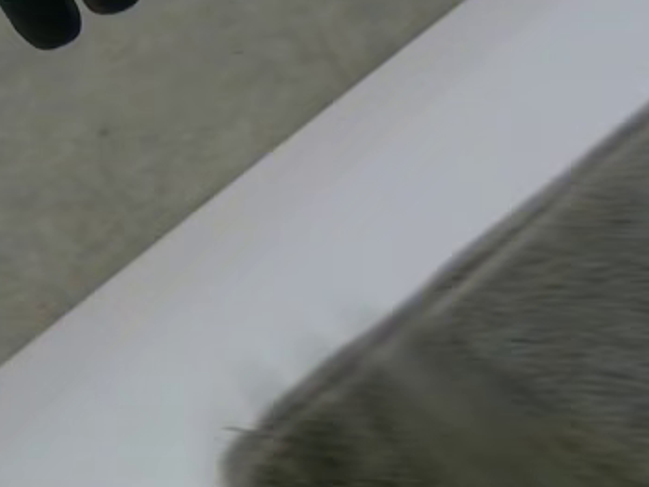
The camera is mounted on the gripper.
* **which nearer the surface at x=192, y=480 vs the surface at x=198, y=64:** the surface at x=192, y=480
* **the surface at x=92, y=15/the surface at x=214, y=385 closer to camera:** the surface at x=214, y=385
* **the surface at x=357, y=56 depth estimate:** 666 millimetres
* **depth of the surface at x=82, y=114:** 589 millimetres
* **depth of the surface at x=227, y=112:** 633 millimetres
